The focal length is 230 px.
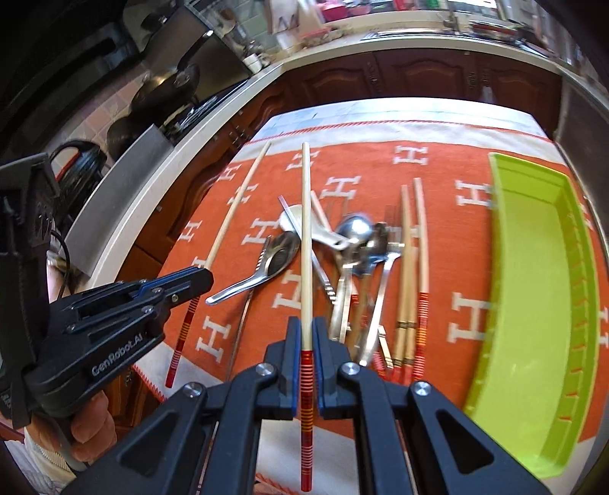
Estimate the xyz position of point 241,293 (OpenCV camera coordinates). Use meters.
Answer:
(-0.075, 0.036, 0.266)

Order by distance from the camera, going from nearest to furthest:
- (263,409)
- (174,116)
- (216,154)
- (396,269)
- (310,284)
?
(263,409)
(310,284)
(396,269)
(216,154)
(174,116)

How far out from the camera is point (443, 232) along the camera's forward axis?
207mm

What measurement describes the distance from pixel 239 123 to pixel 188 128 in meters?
0.15

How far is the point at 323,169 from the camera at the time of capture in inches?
12.92

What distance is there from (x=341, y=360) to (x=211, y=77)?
3.511ft

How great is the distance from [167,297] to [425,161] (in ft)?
1.06

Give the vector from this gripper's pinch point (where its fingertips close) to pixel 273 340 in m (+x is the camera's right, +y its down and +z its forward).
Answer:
(-0.033, 0.041, 0.092)

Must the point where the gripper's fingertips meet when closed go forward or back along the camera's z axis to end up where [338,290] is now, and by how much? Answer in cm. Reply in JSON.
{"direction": "forward", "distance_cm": 7.9}

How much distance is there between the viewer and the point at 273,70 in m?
0.61

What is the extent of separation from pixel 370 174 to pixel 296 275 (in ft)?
0.55

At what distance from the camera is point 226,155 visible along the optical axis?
556mm

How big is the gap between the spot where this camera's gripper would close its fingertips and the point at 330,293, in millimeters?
88

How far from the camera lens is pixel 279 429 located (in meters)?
0.17

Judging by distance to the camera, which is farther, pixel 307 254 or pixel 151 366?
pixel 151 366

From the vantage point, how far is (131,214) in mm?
344

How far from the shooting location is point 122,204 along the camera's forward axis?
37.0 centimetres

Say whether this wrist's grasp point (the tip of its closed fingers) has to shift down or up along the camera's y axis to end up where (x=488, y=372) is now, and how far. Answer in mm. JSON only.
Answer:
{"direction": "down", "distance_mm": 34}

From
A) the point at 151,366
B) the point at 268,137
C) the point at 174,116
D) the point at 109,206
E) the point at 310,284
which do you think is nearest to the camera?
the point at 310,284

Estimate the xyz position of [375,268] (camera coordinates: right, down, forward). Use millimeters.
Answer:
(66, 6, 214)

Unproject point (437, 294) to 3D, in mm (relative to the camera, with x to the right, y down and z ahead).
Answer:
(117, 29, 181)

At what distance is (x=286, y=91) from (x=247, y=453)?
0.98 meters

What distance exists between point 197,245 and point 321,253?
8.64 inches

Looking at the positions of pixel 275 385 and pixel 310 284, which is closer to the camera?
pixel 275 385

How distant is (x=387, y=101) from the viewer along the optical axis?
1.287 feet

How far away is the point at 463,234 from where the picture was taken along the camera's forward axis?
197 mm
